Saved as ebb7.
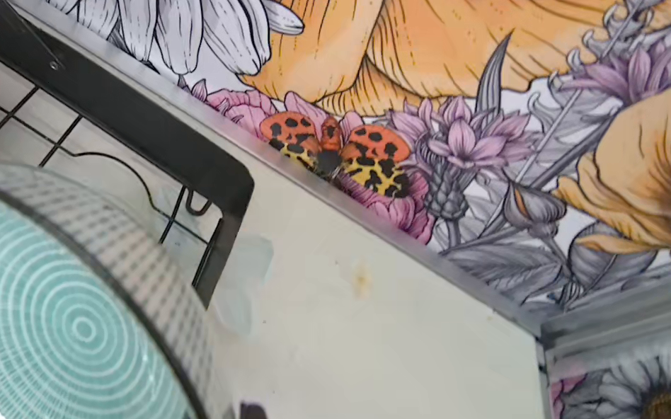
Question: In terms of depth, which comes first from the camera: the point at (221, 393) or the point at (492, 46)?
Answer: The point at (221, 393).

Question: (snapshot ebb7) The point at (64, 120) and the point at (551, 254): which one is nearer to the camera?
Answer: The point at (64, 120).

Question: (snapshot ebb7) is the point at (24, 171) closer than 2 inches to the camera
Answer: No.

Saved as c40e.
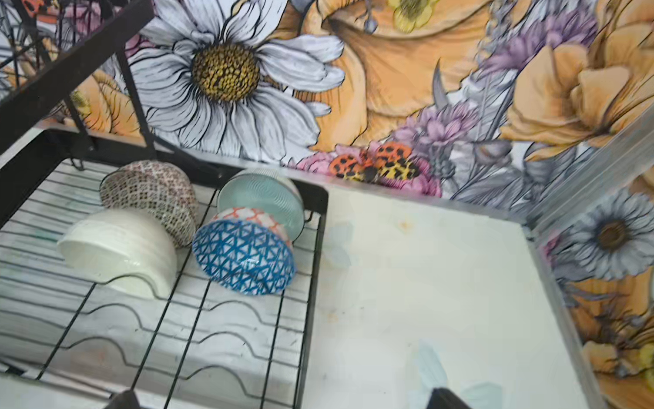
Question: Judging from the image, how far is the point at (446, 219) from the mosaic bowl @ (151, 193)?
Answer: 17.4 inches.

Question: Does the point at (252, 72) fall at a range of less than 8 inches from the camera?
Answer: No.

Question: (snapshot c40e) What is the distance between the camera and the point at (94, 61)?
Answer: 7.4 inches.

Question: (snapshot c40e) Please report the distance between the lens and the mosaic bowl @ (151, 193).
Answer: 11.4 inches.

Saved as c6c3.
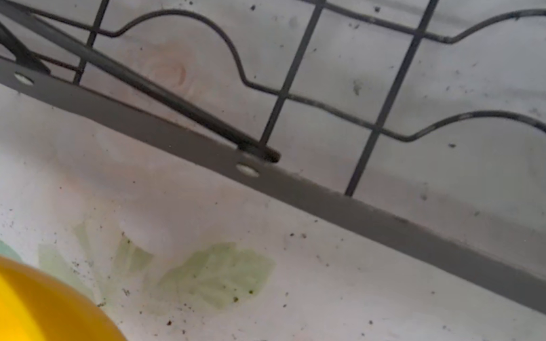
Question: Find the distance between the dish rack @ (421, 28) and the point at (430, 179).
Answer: 2.2 inches.

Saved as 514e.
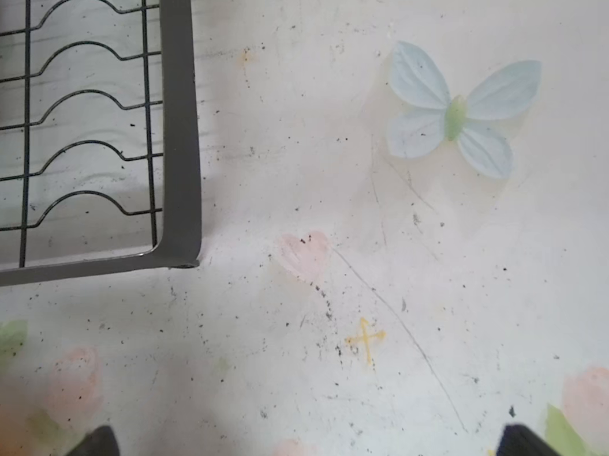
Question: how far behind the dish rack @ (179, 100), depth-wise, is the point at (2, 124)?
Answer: 2.4 inches.

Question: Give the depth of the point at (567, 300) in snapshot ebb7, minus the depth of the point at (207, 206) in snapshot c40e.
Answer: 6.3 inches.

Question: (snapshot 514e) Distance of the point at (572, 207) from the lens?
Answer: 9.9 inches.

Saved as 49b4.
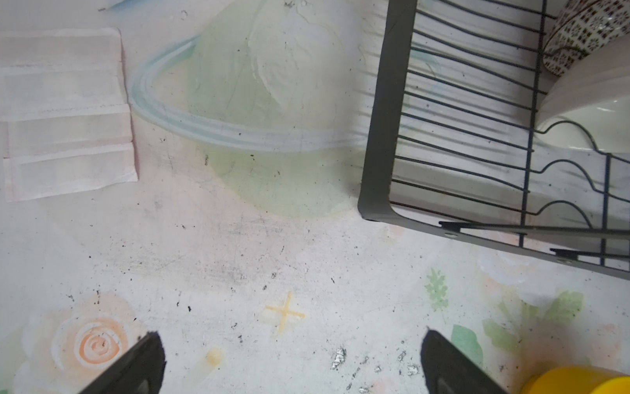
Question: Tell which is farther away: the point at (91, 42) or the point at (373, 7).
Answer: The point at (373, 7).

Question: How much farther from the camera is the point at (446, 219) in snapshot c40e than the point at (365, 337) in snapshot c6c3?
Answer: 12.4 inches.

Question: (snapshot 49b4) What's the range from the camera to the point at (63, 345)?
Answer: 6.9 inches.

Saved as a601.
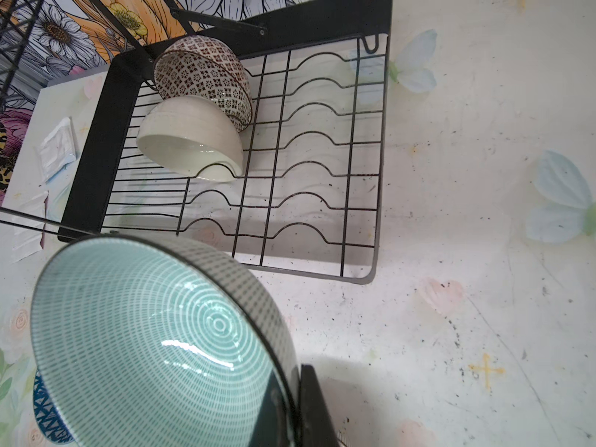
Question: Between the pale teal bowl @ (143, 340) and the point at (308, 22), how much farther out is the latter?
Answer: 7.5 inches.

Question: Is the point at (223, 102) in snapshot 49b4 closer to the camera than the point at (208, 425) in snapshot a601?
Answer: No.

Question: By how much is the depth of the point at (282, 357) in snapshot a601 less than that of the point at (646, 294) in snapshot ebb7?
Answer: 17.8 inches.

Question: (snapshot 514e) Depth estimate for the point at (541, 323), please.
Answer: 9.5 inches.

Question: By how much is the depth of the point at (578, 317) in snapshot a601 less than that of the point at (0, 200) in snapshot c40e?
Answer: 4.1 inches.

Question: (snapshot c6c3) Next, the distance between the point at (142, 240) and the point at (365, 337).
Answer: 4.2 inches.

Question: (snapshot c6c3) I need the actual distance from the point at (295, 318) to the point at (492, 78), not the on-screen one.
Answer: 4.4 inches.

